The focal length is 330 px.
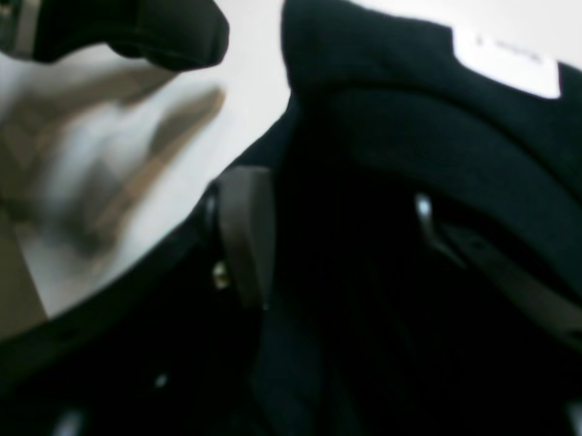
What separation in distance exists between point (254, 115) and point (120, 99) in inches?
3.15

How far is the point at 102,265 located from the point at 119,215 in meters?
0.028

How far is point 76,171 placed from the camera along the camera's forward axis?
0.200 meters

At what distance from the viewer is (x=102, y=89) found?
206 millimetres

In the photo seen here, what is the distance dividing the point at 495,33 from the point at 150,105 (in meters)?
0.202

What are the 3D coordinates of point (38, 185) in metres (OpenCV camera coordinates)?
(-0.140, -0.018, 0.202)

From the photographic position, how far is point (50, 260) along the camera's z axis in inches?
7.59

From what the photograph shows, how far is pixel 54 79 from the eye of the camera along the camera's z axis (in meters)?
0.213

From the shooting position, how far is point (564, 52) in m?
0.169

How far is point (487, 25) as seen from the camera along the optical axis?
179mm

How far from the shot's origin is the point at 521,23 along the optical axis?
176 mm

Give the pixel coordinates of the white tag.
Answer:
(505, 63)

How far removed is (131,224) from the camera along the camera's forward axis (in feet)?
0.622

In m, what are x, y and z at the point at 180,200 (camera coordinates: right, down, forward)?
(-0.059, -0.010, 0.188)

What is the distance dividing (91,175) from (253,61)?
0.111m
